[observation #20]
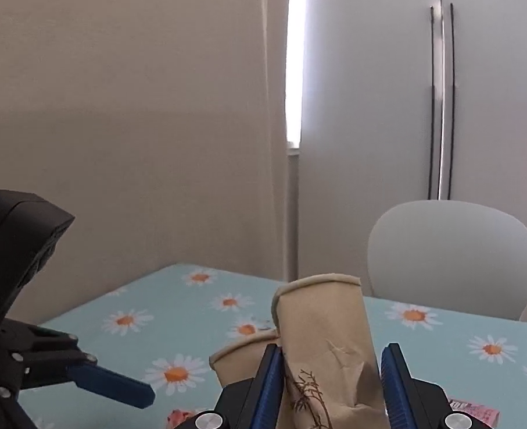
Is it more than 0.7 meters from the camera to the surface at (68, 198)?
no
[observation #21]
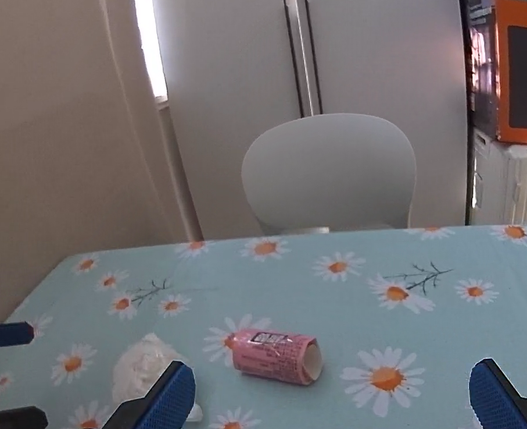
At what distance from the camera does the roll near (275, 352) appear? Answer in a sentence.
In this image, the depth of the roll near (275, 352) is roughly 0.240 meters.
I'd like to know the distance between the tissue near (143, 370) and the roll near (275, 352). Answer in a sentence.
The segment joining the tissue near (143, 370) and the roll near (275, 352) has a length of 0.095 meters.
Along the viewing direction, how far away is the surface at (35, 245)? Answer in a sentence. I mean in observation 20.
The surface at (35, 245) has a depth from the camera of 0.111 meters.
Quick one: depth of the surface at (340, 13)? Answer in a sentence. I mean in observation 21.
Relative to the camera, the surface at (340, 13) sits at a depth of 0.952 meters.
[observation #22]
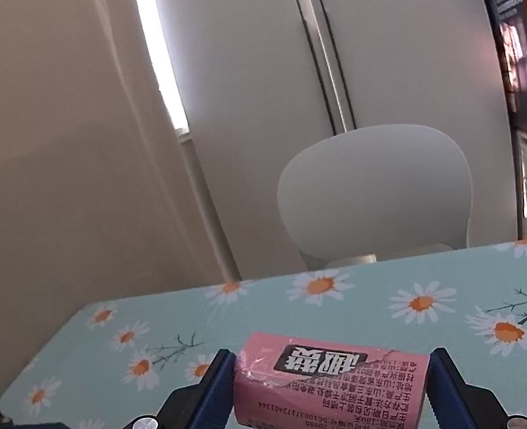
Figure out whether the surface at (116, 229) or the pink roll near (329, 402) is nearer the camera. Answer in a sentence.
In the comparison between the pink roll near (329, 402) and the surface at (116, 229), the closer to the camera is the pink roll near (329, 402).
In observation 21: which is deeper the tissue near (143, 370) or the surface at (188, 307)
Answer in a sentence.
Between the surface at (188, 307) and the tissue near (143, 370), the one that lies farther from the camera is the surface at (188, 307).
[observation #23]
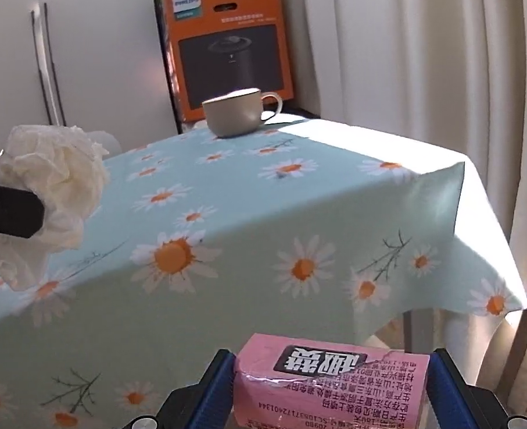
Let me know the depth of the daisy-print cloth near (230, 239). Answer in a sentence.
Seen from the camera, the daisy-print cloth near (230, 239) lies at a depth of 0.253 meters.
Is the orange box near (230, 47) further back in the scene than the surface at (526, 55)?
yes
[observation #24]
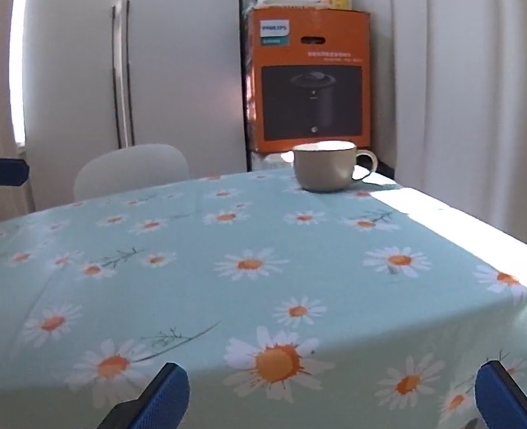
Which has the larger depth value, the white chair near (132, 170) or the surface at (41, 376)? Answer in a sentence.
In this photo, of the white chair near (132, 170) and the surface at (41, 376), the more distant one is the white chair near (132, 170).
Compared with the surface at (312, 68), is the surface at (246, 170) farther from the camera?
yes
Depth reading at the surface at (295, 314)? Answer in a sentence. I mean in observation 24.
The distance from the camera to the surface at (295, 314) comes out to 0.233 meters.
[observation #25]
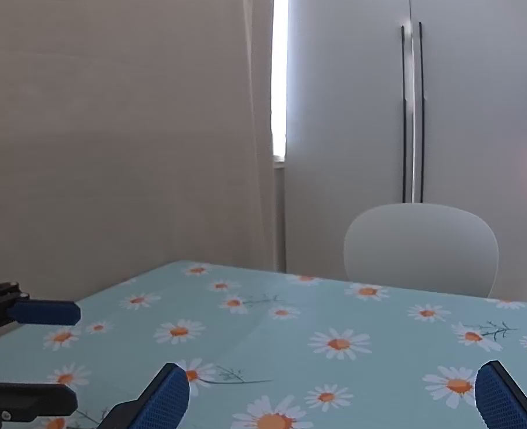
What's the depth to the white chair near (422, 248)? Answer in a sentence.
From the lens, the white chair near (422, 248) is about 0.812 meters away.
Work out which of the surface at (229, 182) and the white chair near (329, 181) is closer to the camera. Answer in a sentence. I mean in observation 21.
Out of the surface at (229, 182) and the white chair near (329, 181), closest to the camera is the white chair near (329, 181).
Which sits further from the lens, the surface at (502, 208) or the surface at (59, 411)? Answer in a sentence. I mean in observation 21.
Of the surface at (59, 411) and the surface at (502, 208), the camera is farther from the surface at (502, 208).
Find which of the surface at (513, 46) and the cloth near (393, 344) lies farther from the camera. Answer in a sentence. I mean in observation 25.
Between the surface at (513, 46) and the cloth near (393, 344), the one lying at greater depth is the surface at (513, 46).
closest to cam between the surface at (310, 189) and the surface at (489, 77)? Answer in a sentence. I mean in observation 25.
Of the surface at (310, 189) and the surface at (489, 77), the camera is closer to the surface at (489, 77).
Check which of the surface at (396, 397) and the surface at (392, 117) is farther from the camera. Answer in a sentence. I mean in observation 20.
Between the surface at (396, 397) and the surface at (392, 117), the one lying at greater depth is the surface at (392, 117).
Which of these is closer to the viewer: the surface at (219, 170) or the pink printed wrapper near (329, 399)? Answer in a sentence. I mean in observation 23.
Between the surface at (219, 170) and the pink printed wrapper near (329, 399), the one more in the foreground is the pink printed wrapper near (329, 399).
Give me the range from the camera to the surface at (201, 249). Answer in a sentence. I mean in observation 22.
The camera is separated from the surface at (201, 249) by 0.963 meters.
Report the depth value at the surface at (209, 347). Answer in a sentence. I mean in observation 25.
The surface at (209, 347) appears at a camera distance of 0.362 meters.
